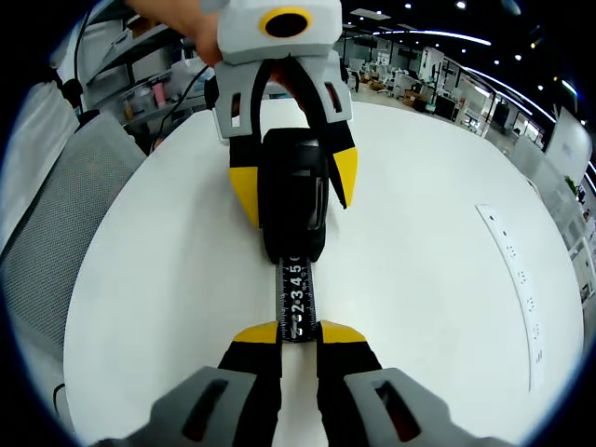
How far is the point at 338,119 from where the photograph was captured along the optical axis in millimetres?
128

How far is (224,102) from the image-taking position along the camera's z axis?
0.363 feet

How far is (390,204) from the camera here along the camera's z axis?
203 mm

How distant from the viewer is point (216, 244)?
168 millimetres

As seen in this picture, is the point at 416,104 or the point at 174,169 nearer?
the point at 174,169

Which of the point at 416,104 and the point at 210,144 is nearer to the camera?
the point at 210,144

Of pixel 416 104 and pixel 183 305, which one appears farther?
pixel 416 104

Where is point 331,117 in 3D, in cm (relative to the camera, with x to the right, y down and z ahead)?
(2.2, -8.1, 12.6)

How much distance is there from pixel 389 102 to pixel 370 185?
13.788 ft

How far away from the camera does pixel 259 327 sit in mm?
96

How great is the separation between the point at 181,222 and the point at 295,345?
16.6 cm

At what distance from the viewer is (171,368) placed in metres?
0.10

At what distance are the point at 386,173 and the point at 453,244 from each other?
12.7cm

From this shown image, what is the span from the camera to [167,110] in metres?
0.82

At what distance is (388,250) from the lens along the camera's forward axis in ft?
0.54

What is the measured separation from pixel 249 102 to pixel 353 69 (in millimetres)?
5213

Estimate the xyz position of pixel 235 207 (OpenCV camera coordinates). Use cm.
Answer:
(-6.9, -2.3, 19.6)

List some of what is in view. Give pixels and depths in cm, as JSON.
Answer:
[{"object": "case", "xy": [293, 200], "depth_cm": 11.6}, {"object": "blade", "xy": [297, 291], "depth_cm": 12.6}]
